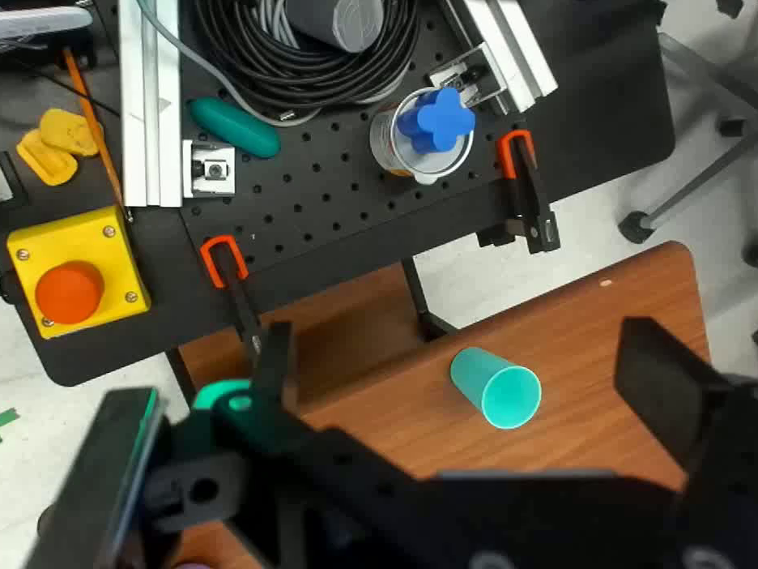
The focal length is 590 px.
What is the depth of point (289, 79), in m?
0.45
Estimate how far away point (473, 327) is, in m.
0.54
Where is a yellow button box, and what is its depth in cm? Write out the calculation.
Position in the image: (77, 269)
Edge pixels: (23, 288), (132, 256)
Apparent span = √((132 - 23)² + (288 - 256)²) = 114 px
Actual span ≈ 8.0 cm
Depth = focal length × actual span / apparent span = 590 × 8.0 / 114 = 41.4 cm
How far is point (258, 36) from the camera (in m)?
0.44
